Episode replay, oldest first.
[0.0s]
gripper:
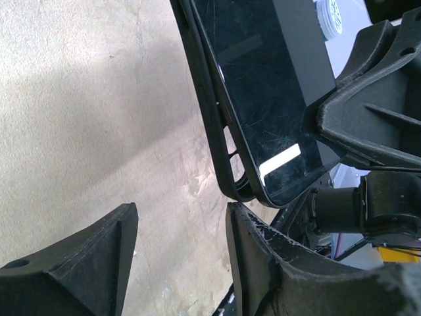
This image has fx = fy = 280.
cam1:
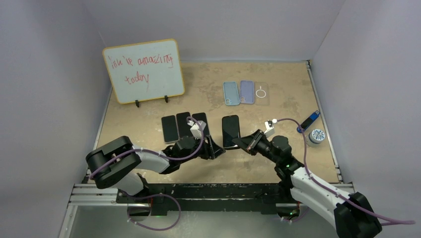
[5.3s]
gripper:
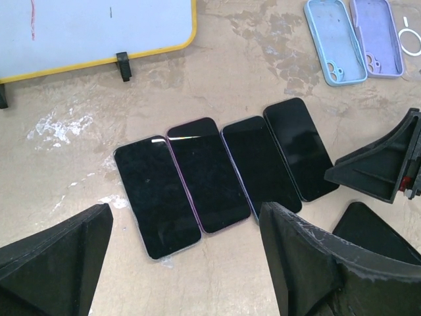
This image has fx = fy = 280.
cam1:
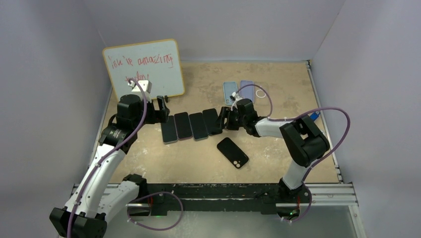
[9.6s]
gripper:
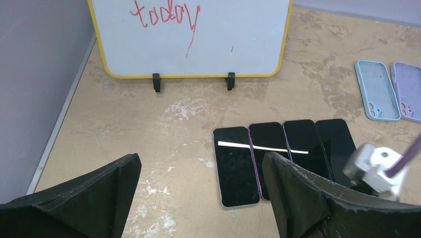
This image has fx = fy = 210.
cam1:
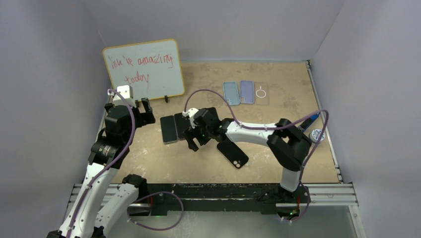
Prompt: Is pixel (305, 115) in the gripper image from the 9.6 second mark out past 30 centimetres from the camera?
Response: yes

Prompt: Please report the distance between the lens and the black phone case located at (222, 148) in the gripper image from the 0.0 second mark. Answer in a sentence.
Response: I'd say 12.1 centimetres.

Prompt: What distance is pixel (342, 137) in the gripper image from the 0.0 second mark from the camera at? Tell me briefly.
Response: Looks like 14.2 centimetres.

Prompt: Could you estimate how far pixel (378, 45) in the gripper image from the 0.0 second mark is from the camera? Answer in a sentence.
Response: It's roughly 18.4 centimetres from the lens.

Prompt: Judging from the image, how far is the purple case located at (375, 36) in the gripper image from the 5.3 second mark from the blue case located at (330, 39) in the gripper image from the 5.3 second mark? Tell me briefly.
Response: Approximately 9.5 centimetres.

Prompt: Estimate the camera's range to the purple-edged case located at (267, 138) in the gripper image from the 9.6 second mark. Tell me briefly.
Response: About 41.6 centimetres from the camera.

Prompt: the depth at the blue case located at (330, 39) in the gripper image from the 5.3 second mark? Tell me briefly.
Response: Roughly 46.8 centimetres from the viewpoint.

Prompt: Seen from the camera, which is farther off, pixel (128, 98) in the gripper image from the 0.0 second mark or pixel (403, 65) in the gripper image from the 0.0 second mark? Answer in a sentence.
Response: My answer is pixel (128, 98) in the gripper image from the 0.0 second mark.

